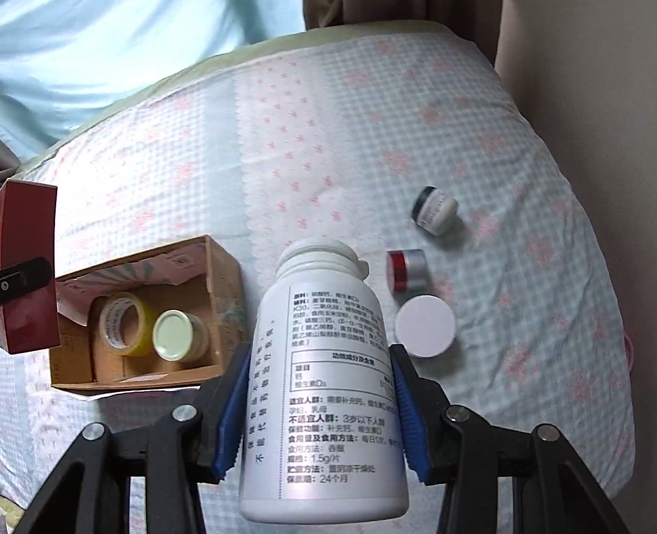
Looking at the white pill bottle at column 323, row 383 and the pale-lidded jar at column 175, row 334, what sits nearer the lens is the white pill bottle.
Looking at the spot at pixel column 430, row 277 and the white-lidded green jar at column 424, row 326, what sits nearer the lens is the white-lidded green jar at column 424, row 326.
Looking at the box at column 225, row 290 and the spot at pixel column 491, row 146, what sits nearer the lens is the box at column 225, row 290.
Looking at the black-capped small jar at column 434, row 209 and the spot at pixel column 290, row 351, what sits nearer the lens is the spot at pixel column 290, row 351.
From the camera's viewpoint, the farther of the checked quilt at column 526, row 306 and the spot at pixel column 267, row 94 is the spot at pixel column 267, row 94.
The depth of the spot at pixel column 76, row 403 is 40.3 centimeters.
